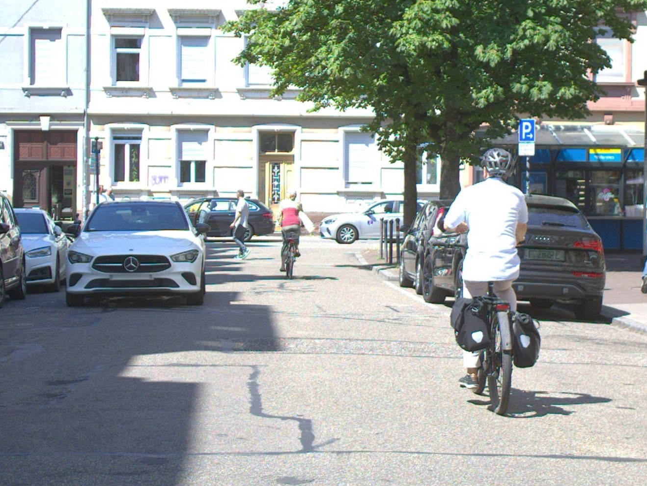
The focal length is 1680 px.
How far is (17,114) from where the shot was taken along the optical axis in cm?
6005

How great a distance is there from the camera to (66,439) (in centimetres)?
1038

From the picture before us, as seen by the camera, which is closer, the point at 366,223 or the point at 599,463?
the point at 599,463

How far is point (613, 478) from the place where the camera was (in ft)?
30.3

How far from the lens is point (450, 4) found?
31.1 meters

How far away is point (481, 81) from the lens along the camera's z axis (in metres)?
33.7

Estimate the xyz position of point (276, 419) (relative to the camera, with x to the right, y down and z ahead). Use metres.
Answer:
(-0.31, 1.16, 11.15)

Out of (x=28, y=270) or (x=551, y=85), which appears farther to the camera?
(x=551, y=85)

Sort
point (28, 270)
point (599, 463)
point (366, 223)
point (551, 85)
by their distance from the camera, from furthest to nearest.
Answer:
point (366, 223), point (551, 85), point (28, 270), point (599, 463)

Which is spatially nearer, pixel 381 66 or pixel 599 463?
pixel 599 463

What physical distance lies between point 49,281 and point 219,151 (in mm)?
34030

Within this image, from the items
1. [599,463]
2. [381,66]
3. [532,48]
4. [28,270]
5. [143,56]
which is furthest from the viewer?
[143,56]

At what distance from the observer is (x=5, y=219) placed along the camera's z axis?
22.6 m

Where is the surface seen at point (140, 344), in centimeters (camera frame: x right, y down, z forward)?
(-178, 98, 1635)

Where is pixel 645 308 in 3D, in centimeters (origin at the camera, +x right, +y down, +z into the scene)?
(435, 87, 2274)

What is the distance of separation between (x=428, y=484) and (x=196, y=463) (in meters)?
1.44

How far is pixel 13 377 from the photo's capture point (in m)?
13.8

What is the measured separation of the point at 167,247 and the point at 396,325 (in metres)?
4.40

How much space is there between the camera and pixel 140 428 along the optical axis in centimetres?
1069

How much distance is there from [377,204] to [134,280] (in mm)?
39176

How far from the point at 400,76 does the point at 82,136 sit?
25.6 metres

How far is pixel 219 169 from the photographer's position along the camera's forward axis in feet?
199

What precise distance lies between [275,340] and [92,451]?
22.9ft
